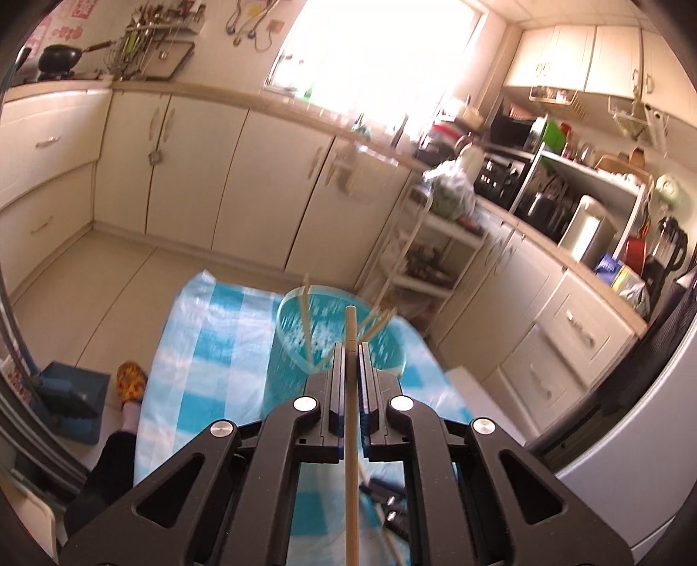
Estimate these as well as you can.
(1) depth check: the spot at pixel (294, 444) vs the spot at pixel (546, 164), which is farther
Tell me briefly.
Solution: Probably the spot at pixel (546, 164).
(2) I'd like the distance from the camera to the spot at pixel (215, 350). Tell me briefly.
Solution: 0.340 meters or so.
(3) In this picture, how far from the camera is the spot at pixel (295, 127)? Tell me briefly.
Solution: I'd estimate 0.918 meters.
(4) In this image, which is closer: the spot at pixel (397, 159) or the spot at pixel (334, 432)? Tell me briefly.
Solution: It's the spot at pixel (334, 432).
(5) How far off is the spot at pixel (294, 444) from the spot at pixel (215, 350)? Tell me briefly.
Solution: approx 0.331 meters
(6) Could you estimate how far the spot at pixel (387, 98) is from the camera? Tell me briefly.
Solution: It's roughly 1.361 meters from the lens.
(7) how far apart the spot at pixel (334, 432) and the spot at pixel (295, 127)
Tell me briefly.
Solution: roughly 1.091 meters
